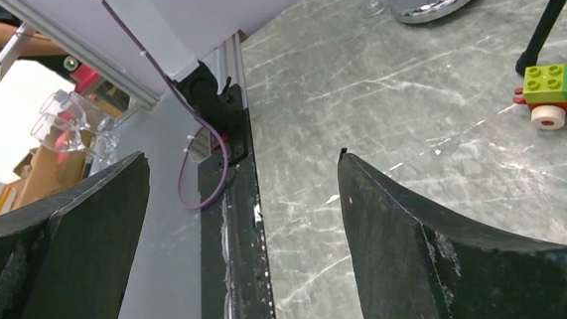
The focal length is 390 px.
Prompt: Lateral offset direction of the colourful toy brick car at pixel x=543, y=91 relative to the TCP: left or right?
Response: right

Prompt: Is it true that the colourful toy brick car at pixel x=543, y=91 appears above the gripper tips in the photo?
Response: yes

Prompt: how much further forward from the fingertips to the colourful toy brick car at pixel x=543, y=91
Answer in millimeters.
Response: approx. 170 mm

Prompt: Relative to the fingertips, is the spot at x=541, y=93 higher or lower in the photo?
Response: higher

